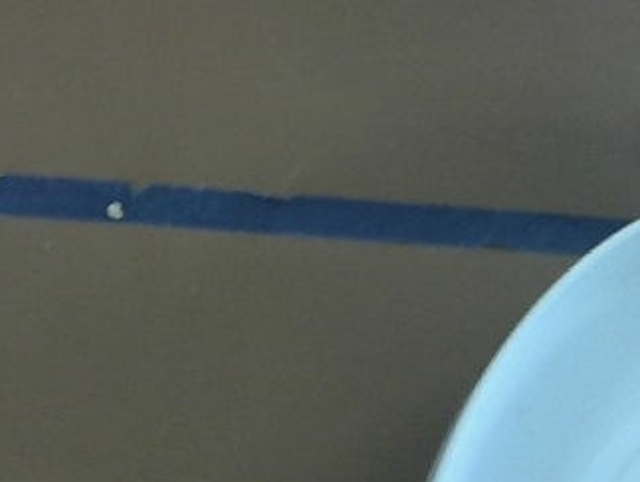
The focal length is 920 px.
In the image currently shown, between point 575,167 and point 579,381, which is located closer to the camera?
point 579,381

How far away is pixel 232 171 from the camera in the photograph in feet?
0.71

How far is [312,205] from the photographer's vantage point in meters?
0.22

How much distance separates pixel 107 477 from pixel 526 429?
92mm

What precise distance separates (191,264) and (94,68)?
52 mm

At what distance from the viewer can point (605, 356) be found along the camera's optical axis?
0.604ft

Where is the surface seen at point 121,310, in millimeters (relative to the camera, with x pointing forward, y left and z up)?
(211, 45, -16)

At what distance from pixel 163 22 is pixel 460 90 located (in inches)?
2.92

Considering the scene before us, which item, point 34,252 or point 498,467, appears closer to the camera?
point 498,467

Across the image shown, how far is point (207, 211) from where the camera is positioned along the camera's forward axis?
21.6 cm

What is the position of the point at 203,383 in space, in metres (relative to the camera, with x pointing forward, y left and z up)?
(0.211, 0.026, -0.032)

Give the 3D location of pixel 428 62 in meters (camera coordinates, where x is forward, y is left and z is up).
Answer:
(0.226, -0.027, 0.044)

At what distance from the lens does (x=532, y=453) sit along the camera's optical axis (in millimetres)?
179

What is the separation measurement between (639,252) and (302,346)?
0.254ft

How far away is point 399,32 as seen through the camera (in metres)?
0.23

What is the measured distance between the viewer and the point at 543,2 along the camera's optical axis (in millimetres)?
232

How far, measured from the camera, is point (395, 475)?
21.2 cm

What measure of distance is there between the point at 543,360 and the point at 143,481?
9.2 cm

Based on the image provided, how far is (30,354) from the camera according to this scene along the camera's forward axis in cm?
20.8

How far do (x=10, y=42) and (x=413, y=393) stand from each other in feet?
0.41

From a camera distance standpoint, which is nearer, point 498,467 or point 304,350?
point 498,467
